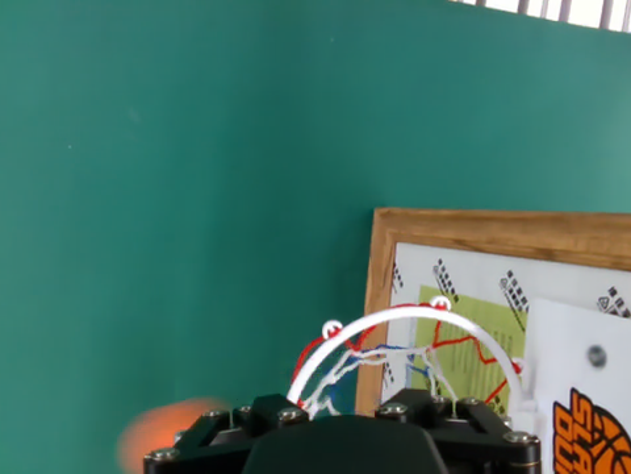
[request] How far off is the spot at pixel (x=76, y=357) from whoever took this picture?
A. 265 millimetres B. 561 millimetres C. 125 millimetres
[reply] B.
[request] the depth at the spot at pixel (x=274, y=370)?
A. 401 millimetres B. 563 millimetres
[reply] B.
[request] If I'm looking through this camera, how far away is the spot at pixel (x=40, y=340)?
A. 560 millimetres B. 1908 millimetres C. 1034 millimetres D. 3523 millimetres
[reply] A.
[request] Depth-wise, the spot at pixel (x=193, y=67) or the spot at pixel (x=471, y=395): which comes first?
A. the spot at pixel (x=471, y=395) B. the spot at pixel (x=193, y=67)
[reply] A.
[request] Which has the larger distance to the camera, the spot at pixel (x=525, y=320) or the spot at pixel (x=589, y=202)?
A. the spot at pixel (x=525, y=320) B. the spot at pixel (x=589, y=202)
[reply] B.
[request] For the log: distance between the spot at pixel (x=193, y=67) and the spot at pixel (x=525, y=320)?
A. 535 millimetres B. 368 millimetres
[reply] B.
